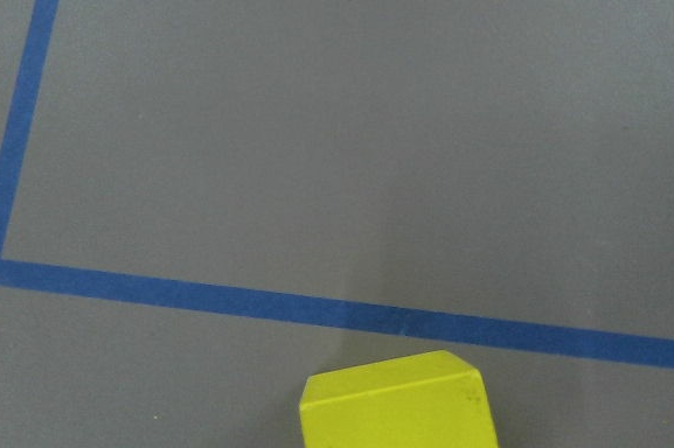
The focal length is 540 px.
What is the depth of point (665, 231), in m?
0.20
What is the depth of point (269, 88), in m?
0.22
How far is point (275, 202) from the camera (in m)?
0.21
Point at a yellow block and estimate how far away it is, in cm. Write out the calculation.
Pixel: (421, 400)
Edge pixels: (301, 399), (486, 399)
Span in the image = 486 − 301 = 185 px
Physical span ≈ 5.1 cm
Distance = focal length × physical span ÷ span in the image = 540 × 5.1 ÷ 185 = 14.9 cm
